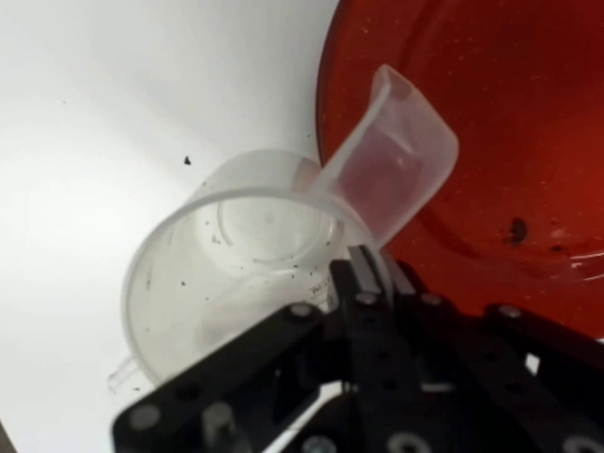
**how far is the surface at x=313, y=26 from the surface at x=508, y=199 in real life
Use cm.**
approx. 14.2 centimeters

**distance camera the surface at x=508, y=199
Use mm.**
approx. 260 millimeters

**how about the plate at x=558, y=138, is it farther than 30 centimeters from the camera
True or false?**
false

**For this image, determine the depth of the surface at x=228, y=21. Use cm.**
approx. 24.8 centimeters

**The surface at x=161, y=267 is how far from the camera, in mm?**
approx. 188 millimeters

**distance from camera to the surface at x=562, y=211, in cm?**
approx. 26.2 centimeters

